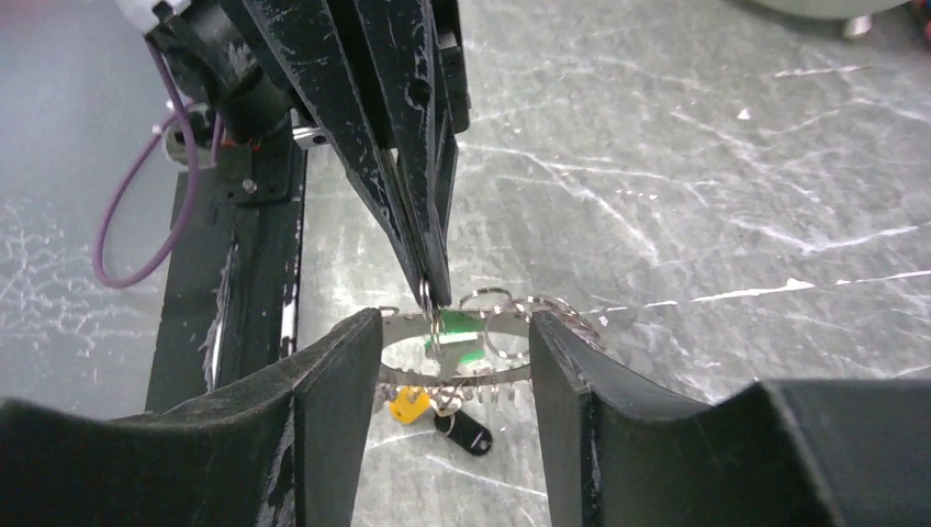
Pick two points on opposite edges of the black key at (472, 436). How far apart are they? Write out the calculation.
Physical size ≈ 4.2 cm
Edges: (442, 416), (490, 448)
Size in the image = √((490 − 442)² + (448 − 416)²) = 58 px
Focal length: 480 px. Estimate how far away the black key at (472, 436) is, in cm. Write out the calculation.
Depth = focal length × physical size / size in the image = 480 × 4.2 / 58 = 34.8 cm
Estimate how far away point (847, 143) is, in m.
0.444
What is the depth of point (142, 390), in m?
0.384
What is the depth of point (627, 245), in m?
0.415
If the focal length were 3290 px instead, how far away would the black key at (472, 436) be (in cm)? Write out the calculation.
Depth = focal length × physical size / size in the image = 3290 × 4.2 / 58 = 238.2 cm
